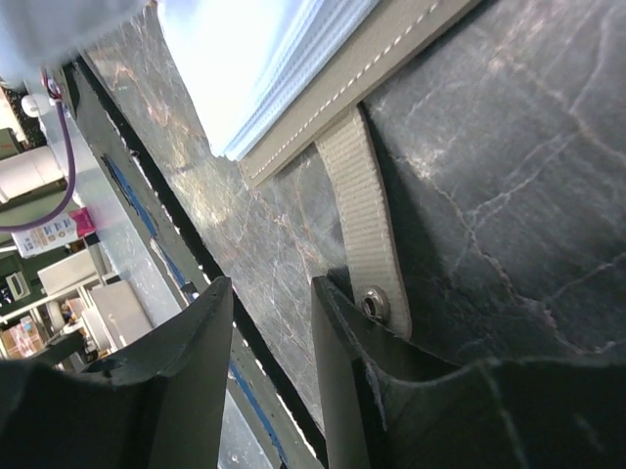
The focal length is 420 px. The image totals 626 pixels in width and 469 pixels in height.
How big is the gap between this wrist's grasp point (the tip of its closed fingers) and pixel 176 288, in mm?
227

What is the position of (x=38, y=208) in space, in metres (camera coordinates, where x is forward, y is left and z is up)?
(3.760, 2.592, 0.245)

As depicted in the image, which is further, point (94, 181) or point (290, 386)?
point (94, 181)

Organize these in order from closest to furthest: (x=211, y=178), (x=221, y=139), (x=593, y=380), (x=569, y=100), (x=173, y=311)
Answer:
(x=593, y=380) → (x=569, y=100) → (x=221, y=139) → (x=211, y=178) → (x=173, y=311)

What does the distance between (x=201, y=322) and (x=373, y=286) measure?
4.7 cm

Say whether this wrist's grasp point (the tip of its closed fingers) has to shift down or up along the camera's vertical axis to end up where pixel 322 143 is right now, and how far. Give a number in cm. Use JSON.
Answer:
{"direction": "up", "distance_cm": 4.2}

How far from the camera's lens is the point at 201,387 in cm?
8.0

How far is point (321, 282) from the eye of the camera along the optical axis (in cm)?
13.3

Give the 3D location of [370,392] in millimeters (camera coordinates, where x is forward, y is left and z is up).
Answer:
(61, -8, -23)

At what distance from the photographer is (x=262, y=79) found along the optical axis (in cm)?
11.4

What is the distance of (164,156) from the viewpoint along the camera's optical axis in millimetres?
244

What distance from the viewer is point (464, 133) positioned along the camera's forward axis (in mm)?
83

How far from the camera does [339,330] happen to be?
0.094m

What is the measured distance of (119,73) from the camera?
24.8 cm

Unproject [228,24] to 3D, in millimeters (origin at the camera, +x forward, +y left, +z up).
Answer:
(118, 24, 59)

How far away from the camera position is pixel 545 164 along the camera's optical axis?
74mm

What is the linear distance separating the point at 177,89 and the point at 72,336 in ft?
3.311

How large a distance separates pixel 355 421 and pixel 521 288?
4.4cm

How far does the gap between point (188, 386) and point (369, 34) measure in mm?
76

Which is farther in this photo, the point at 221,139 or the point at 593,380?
the point at 221,139

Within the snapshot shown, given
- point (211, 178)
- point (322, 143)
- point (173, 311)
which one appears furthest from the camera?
point (173, 311)

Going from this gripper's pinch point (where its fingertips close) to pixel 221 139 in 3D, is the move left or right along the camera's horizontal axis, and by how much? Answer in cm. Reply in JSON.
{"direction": "left", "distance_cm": 1.8}

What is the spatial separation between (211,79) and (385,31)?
71 millimetres

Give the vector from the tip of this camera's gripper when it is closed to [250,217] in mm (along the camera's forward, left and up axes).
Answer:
(31, 12, 25)

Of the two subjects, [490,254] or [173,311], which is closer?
[490,254]

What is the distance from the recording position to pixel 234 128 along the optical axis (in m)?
0.137

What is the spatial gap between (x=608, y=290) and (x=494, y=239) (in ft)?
0.067
